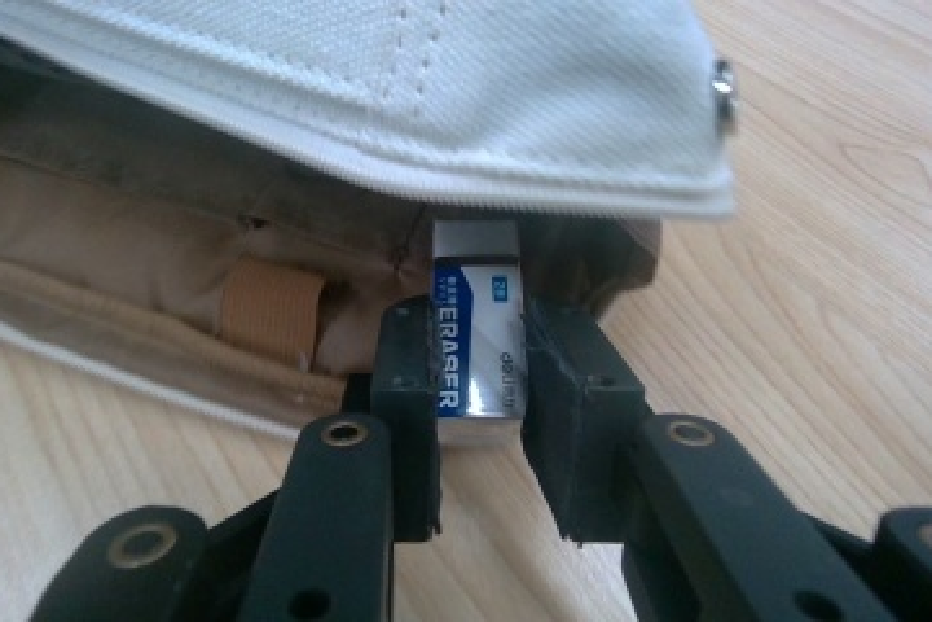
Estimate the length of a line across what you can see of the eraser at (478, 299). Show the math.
Actual size: about 3.4 cm
Opposite edges: (475, 222), (483, 424)
Size in pixels = sqrt((483 - 475)^2 + (424 - 222)^2) = 202 px
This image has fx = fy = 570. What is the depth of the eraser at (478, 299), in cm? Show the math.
Distance = focal length * actual size / size in pixels = 570 * 3.4 / 202 = 9.6 cm
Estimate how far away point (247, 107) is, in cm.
7.2
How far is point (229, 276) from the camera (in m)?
0.13
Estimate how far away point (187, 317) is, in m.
0.13
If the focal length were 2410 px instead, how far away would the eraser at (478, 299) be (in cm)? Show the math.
Distance = focal length * actual size / size in pixels = 2410 * 3.4 / 202 = 40.6 cm
